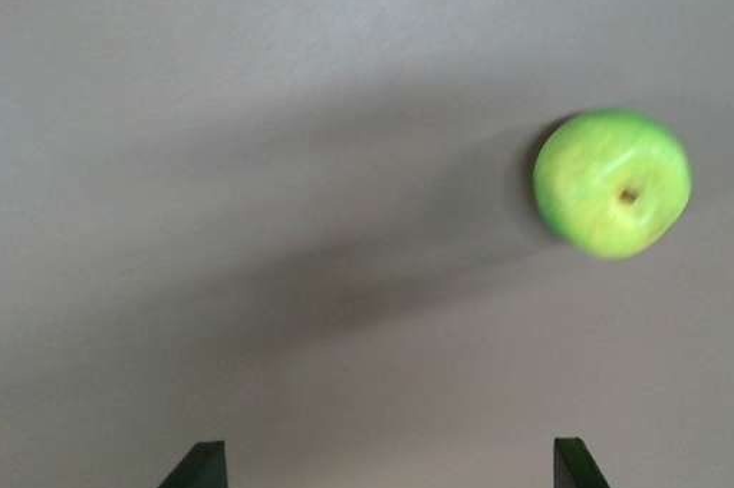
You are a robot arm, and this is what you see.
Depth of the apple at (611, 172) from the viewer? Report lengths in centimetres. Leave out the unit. 28.6
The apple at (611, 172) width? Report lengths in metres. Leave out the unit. 0.081
